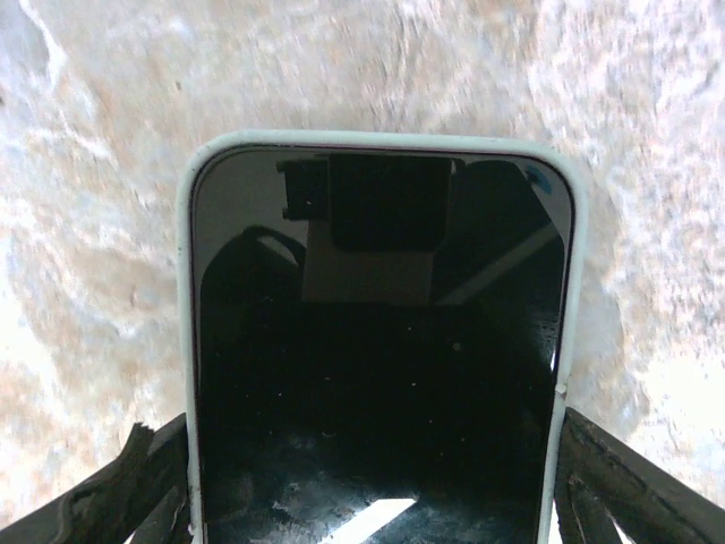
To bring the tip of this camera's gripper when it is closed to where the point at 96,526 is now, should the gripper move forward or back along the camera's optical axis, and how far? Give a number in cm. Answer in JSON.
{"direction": "back", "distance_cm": 3.5}

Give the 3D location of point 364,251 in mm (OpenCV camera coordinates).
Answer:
(0, -4, 82)

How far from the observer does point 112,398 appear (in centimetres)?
10.9

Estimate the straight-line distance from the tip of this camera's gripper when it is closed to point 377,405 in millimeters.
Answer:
12

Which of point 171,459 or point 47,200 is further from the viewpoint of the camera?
point 47,200

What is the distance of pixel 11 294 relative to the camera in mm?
108

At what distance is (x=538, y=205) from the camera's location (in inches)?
3.16

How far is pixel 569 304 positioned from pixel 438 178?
3.4 cm

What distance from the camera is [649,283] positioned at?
0.088 metres

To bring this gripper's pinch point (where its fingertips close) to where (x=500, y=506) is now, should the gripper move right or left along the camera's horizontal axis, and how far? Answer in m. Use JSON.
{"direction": "right", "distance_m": 0.025}

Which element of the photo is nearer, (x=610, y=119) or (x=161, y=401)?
(x=610, y=119)

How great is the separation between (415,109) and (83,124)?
74 mm

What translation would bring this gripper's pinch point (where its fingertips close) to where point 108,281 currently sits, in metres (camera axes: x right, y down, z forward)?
(-0.063, -0.033, 0.009)

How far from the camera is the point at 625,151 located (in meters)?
0.085

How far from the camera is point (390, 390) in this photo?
8.6 cm

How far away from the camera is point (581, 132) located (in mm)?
85

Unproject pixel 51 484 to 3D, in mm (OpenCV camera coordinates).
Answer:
(-84, 56, 116)

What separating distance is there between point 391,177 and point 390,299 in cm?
2.2

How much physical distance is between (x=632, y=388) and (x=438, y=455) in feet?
0.143

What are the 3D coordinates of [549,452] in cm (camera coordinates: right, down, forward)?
(3.6, 3.6, 8.7)

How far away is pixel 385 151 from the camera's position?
80 millimetres

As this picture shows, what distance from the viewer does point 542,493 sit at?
0.290ft

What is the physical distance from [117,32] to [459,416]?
107 mm

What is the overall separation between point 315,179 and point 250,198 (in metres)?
0.012
